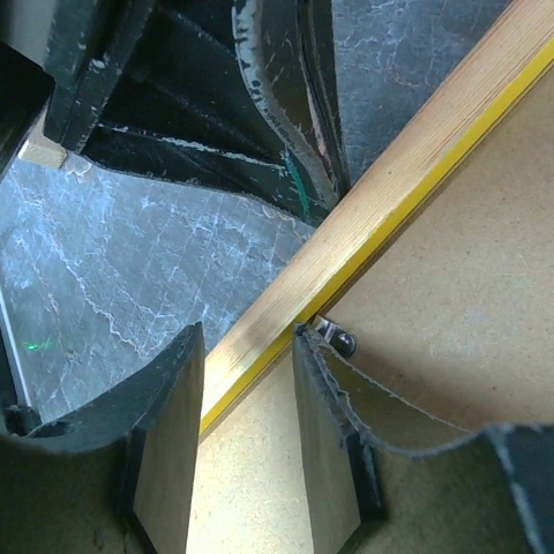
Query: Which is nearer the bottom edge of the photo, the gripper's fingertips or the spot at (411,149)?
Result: The gripper's fingertips.
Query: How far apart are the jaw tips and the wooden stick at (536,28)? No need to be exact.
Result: ~11 cm.
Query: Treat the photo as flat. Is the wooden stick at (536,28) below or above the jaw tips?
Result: Above.
